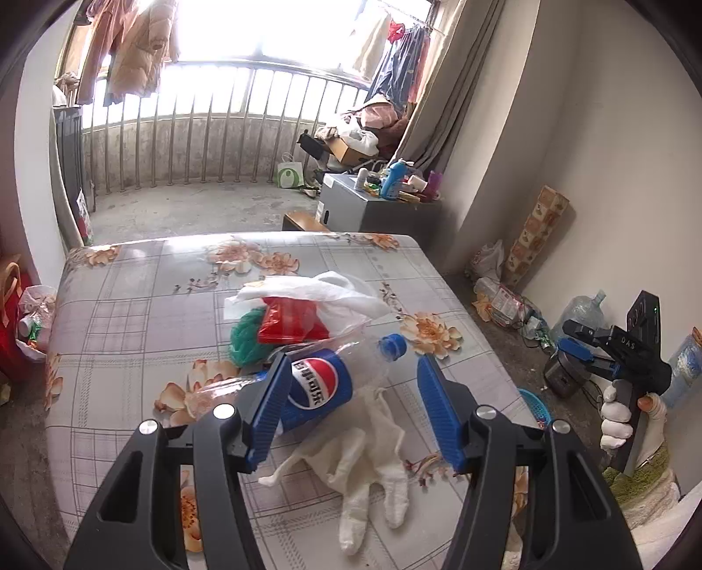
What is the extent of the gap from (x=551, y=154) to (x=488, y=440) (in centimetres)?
204.2

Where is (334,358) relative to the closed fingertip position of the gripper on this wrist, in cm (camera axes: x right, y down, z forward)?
(-1.6, 2.6, 12.3)

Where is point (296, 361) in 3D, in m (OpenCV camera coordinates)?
(-0.051, 0.062, 0.245)

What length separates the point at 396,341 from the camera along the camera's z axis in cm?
31.8

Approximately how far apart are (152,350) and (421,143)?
1.61 metres

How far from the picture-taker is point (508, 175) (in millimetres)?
1284

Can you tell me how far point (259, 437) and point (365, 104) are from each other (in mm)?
1929

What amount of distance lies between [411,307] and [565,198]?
1486 mm

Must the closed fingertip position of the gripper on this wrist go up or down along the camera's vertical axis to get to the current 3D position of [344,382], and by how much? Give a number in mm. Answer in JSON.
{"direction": "down", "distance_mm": 47}

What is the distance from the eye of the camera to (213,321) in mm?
325

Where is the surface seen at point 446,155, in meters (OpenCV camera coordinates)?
(0.574, -0.842, 1.400)

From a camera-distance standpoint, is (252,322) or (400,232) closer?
(252,322)

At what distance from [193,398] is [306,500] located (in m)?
0.15

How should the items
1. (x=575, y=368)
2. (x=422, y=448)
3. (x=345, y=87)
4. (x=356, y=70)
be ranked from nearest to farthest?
(x=422, y=448)
(x=575, y=368)
(x=356, y=70)
(x=345, y=87)

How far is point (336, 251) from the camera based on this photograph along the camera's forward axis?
1.719 ft

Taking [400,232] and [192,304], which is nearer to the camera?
[192,304]

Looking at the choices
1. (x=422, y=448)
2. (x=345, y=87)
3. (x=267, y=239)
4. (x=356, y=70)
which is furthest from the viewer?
(x=345, y=87)

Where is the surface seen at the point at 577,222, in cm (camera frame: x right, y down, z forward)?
(144.1, -46.3, 121.9)

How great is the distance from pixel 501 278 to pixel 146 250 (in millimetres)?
1844

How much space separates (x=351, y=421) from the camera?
26.6 cm

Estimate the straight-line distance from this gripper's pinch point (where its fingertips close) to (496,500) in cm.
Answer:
9.6

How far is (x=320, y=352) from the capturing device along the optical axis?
0.850ft

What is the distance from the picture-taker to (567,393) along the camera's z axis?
0.96m

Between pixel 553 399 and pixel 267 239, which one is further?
pixel 553 399

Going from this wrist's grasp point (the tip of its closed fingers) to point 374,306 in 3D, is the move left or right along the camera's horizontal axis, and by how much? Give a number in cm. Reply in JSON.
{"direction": "right", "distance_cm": 2.5}

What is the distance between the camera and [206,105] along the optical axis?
146.5 centimetres

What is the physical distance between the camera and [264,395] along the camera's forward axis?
8.6cm
